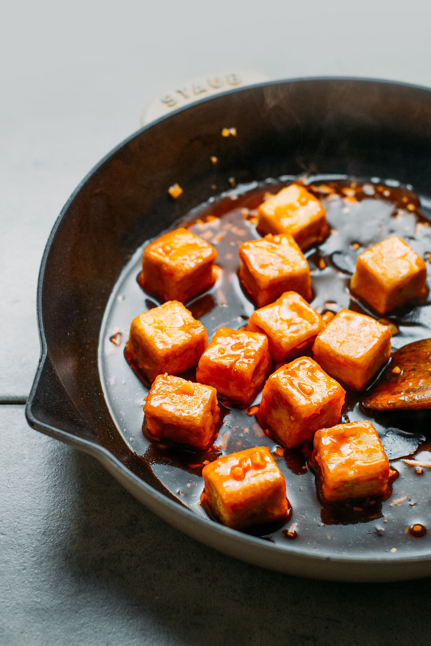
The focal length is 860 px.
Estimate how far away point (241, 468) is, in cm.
33.9
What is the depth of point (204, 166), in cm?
46.2
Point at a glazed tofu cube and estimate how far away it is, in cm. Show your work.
Location: (300, 402)
Edges: (271, 432), (326, 374)
Size in the image = √((326 - 271)² + (432 - 374)²) = 80 px
Actual size ≈ 3.4 cm
Depth = focal length × actual size / size in the image = 860 × 3.4 / 80 = 36.5 cm
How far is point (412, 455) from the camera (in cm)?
37.0
